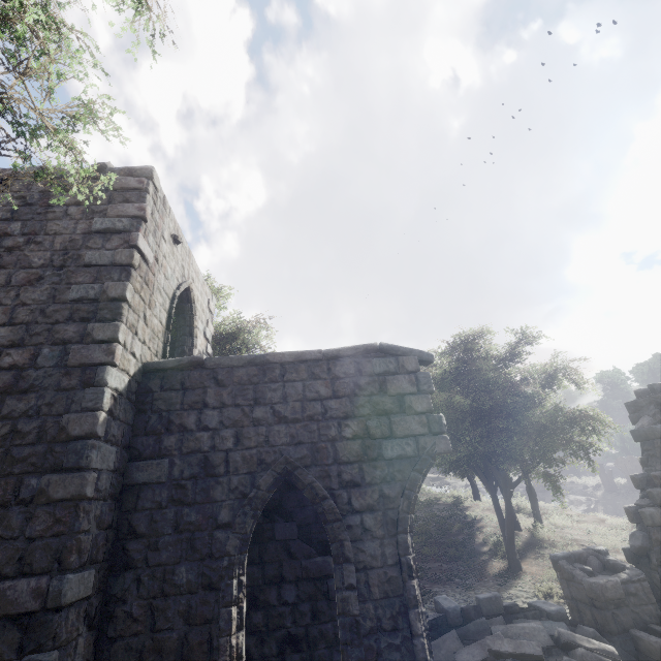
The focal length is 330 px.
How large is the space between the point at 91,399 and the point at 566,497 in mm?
61441

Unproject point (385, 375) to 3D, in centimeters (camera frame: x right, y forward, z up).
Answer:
(118, 703, -96)

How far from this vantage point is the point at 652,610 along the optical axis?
25.1 ft

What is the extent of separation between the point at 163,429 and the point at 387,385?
4.45 metres

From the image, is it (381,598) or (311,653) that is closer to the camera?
(381,598)

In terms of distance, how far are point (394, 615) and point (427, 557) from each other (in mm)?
13017

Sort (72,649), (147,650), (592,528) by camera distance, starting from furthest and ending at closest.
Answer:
(592,528) > (147,650) > (72,649)

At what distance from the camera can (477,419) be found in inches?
526

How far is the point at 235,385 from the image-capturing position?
6719 mm

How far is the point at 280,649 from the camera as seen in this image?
7.11 meters

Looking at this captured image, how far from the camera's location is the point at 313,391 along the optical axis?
22.2 ft

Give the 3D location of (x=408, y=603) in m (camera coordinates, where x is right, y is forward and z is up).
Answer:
(1.23, 5.22, -4.32)

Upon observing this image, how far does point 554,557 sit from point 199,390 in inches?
405

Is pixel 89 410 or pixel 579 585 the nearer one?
pixel 89 410

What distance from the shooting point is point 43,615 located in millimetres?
4109

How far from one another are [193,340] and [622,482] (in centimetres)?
6926

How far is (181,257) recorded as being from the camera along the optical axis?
948 cm

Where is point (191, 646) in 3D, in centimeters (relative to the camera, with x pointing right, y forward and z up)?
(-206, 490, -468)

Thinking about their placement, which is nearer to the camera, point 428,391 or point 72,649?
point 72,649

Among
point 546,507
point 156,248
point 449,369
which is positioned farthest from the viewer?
point 546,507

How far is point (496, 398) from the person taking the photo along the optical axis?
13414 mm

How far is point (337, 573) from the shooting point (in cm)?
551

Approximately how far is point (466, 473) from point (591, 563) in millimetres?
9735
